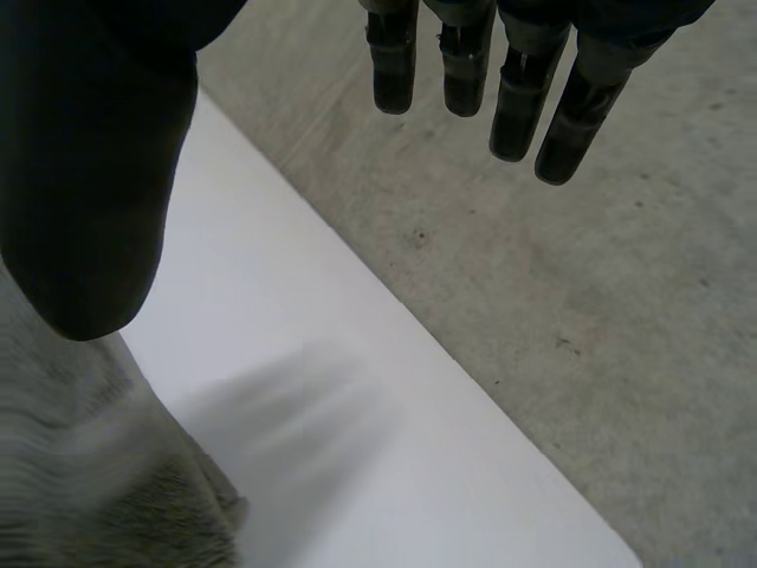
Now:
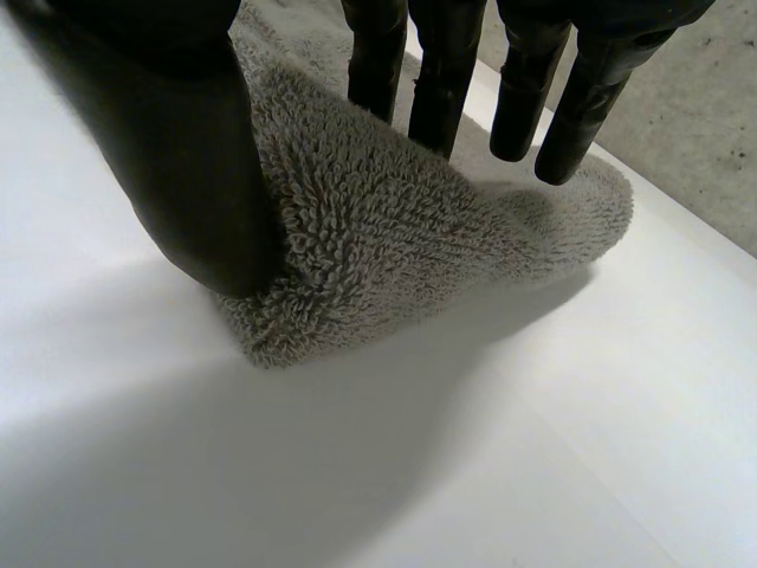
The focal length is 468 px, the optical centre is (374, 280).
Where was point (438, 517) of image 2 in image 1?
out of view
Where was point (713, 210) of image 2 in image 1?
[400, 283]
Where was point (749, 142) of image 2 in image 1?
[426, 225]
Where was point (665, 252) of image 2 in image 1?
[302, 333]
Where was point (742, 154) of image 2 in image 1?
[421, 234]
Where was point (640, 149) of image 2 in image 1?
[346, 217]
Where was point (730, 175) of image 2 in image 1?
[412, 253]
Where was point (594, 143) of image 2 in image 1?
[306, 205]
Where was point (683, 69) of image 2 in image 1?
[379, 147]
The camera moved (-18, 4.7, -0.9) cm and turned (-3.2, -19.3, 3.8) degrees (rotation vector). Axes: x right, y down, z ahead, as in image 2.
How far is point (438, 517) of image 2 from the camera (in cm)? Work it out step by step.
Same point in image 1: out of view, so can't triangulate
Depth by eye ≈ 17.2 cm
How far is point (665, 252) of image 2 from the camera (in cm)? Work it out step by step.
Same point in image 1: (302, 333)
Lens distortion: small
Without the rotation = (302, 333) rotated by (3.2, 19.3, -3.8) degrees = (464, 306)
Shift in x = 464 − 665 = -201 px
Pixels from centre = 464 − 374 = 90 px
Depth = (focal length × move right − pixels from centre × move ahead) ÷ shift = (468 × (-18) − 90 × (-0.9)) ÷ (-201) = (-8424 − (-81)) ÷ (-201) = -8343 ÷ (-201) = 41.5 cm
